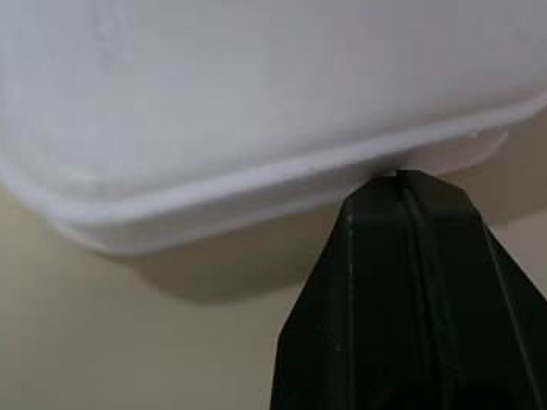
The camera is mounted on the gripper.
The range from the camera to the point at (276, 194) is 8.4 cm.
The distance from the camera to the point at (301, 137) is 7.9 cm.
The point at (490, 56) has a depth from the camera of 8.5 cm.
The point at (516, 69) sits 8.4 cm from the camera.
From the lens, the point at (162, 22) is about 8.4 cm away.
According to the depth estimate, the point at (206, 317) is 9.4 cm from the camera.
